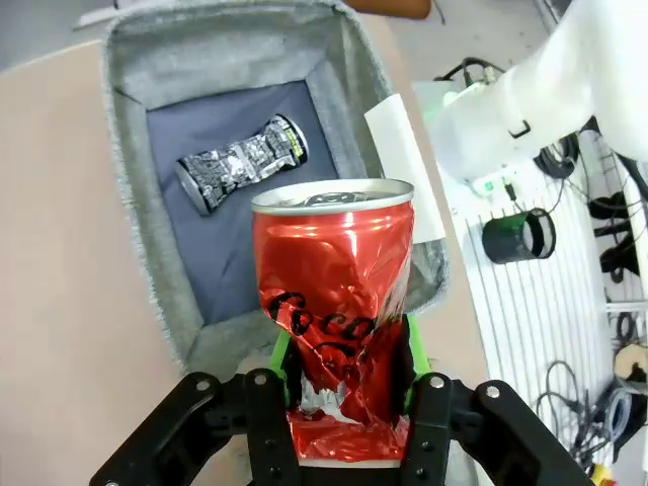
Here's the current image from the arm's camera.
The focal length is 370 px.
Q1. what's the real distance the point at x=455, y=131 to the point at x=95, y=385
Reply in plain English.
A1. As the crow flies, the point at x=455, y=131 to the point at x=95, y=385 is 550 mm.

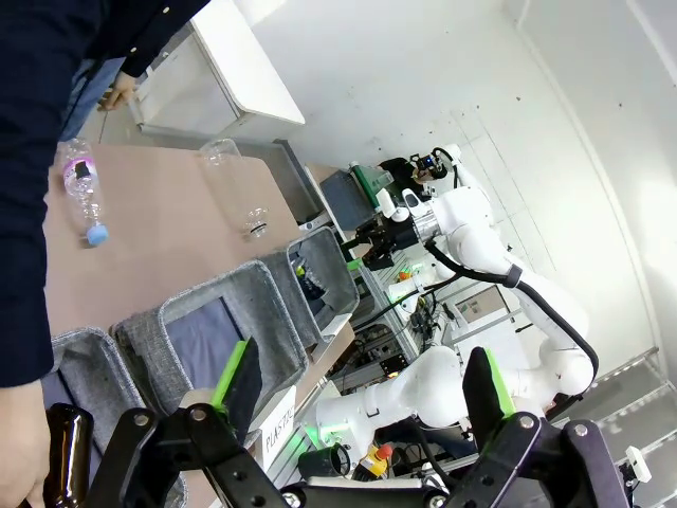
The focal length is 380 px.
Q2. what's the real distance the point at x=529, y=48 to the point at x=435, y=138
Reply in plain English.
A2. As the crow flies, the point at x=529, y=48 to the point at x=435, y=138 is 1052 mm.

